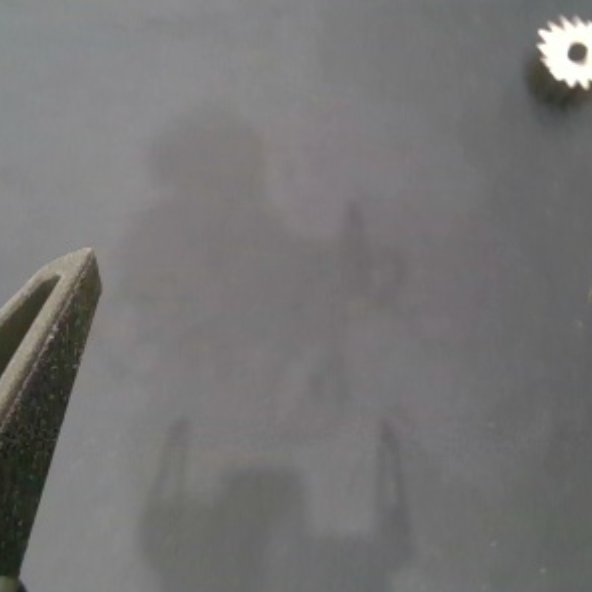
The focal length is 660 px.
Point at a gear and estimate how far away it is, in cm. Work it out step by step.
Location: (576, 63)
Edges: (567, 101), (585, 20)
Size in the image = √((585 − 567)² + (101 − 20)²) = 83 px
Real size ≈ 4.5 cm
Depth = focal length × real size ÷ size in the image = 660 × 4.5 ÷ 83 = 35.8 cm
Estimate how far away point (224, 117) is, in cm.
36.8
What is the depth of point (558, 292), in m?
0.358
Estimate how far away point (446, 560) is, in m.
0.325
